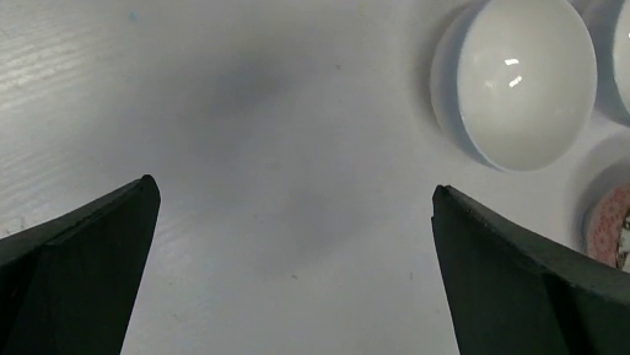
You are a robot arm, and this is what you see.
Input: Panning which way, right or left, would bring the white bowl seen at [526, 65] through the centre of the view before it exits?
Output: right
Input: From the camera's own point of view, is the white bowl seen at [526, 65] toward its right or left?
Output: right
